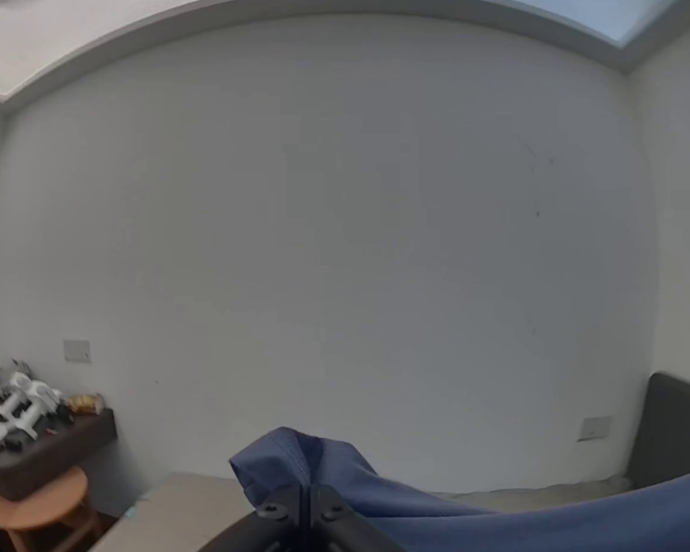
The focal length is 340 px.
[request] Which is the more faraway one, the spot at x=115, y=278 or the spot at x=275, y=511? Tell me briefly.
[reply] The farther one is the spot at x=115, y=278.
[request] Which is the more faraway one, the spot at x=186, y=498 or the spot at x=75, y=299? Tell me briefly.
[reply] The farther one is the spot at x=75, y=299.
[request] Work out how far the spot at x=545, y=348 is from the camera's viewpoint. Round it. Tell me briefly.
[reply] Roughly 1.05 meters.
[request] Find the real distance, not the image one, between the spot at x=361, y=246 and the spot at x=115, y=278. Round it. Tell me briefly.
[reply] ~0.96 meters
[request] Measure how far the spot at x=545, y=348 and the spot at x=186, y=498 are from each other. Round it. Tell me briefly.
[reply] Somewhere around 1.40 meters.
